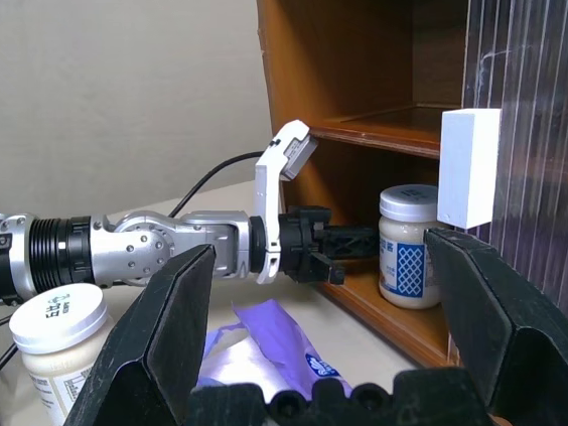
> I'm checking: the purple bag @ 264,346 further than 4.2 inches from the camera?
Yep.
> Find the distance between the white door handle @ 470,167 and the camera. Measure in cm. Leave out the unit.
18.9
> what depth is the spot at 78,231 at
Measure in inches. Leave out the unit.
10.8
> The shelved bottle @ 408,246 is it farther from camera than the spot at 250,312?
Yep.
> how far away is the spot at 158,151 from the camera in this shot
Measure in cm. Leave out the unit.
95.1
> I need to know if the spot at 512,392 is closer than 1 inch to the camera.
Nope.
